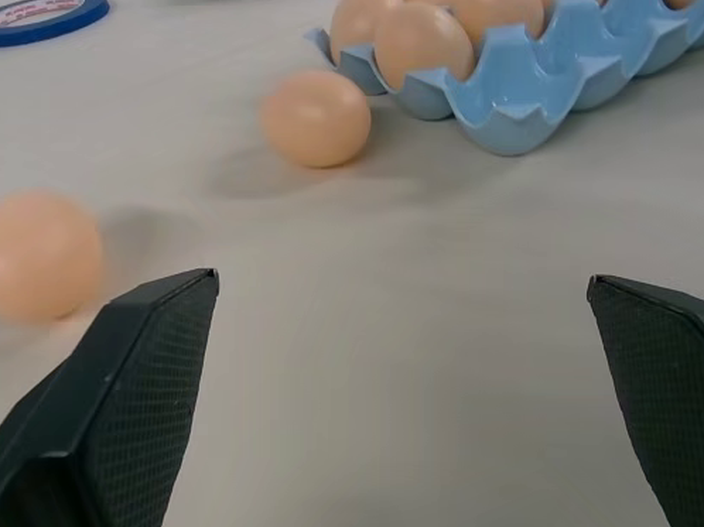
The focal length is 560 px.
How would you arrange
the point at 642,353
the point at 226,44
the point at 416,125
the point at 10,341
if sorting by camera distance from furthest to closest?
the point at 226,44, the point at 416,125, the point at 10,341, the point at 642,353

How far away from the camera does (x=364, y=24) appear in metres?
0.244

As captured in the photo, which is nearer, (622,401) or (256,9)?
(622,401)

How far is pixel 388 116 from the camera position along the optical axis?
27.2 cm

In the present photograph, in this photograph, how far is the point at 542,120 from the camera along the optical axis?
0.213 m

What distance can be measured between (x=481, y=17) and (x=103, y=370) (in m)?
0.223

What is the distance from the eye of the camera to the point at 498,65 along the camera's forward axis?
22.3cm

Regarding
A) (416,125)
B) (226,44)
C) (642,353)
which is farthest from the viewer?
(226,44)

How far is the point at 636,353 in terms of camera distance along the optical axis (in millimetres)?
86

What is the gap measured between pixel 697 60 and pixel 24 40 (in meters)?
0.467

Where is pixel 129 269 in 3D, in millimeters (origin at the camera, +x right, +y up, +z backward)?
(-80, -2, -204)

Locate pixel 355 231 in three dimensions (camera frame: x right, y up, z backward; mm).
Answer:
(1, 12, -207)

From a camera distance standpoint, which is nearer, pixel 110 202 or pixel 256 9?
pixel 110 202

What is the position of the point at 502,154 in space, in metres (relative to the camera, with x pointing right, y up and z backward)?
(0.062, 0.045, -0.231)

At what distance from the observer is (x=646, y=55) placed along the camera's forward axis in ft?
0.741

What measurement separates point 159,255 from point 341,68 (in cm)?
11.7

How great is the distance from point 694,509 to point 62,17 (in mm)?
523

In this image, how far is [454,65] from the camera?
8.73 inches

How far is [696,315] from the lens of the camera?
0.073 metres

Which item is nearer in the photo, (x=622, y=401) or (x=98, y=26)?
(x=622, y=401)

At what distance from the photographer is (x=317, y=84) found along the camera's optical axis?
0.721 ft

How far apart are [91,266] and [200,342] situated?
10.5 cm

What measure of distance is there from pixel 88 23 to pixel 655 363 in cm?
50.4
